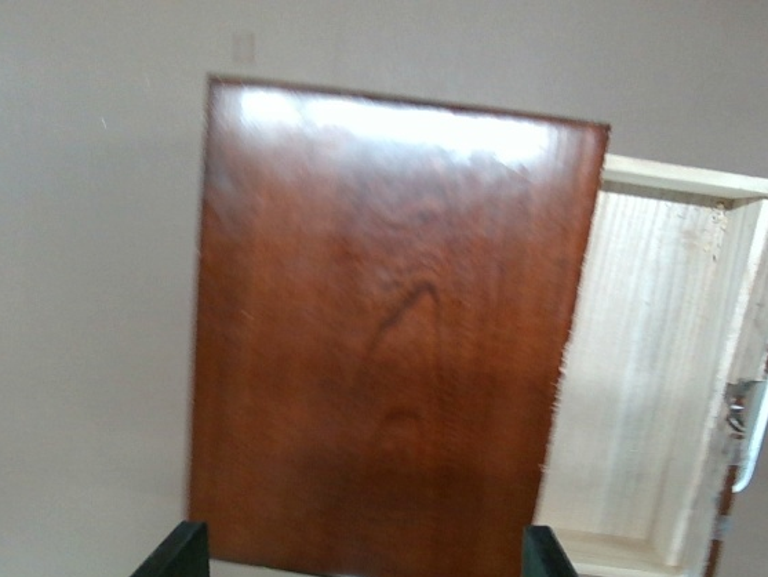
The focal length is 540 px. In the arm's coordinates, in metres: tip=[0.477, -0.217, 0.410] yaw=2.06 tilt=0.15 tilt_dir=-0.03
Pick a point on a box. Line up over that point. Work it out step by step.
Box: pixel (382, 331)
Where the gripper would land: (406, 365)
Gap right in the image ≈ -0.015 m
Gap up in the image ≈ 0.024 m
Image right, in the arm's axes = (cos(yaw), sin(yaw)) = (cos(2.06), sin(2.06)) = (-0.470, 0.883)
Image up, in the arm's axes = (-sin(yaw), cos(yaw)) = (-0.883, -0.470)
Move = gap right × image right + gap up × image up = -0.015 × (-0.470, 0.883) + 0.024 × (-0.883, -0.470) = (-0.014, -0.025) m
New position = tip + move = (0.477, -0.217) + (-0.014, -0.025) = (0.463, -0.242) m
Distance to move = √((-0.014)² + (-0.025)²) = 0.029 m
Lined up already (within 0.02 m)? 0.029 ≥ 0.02, so no
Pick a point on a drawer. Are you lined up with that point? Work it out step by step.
Drawer: pixel (645, 387)
Where the gripper would land: (406, 365)
Gap right in the image ≈ 0.197 m
Gap up in the image ≈ -0.047 m
Image right, in the arm's axes = (cos(yaw), sin(yaw)) = (cos(2.06), sin(2.06)) = (-0.470, 0.883)
Image up, in the arm's axes = (-sin(yaw), cos(yaw)) = (-0.883, -0.470)
Move = gap right × image right + gap up × image up = 0.197 × (-0.470, 0.883) + (-0.047) × (-0.883, -0.470) = (-0.051, 0.196) m
New position = tip + move = (0.477, -0.217) + (-0.051, 0.196) = (0.426, -0.021) m
Distance to move = √((-0.051)² + 0.196²) = 0.203 m
Lined up (within 0.02 m)? 0.203 ≥ 0.02, so no
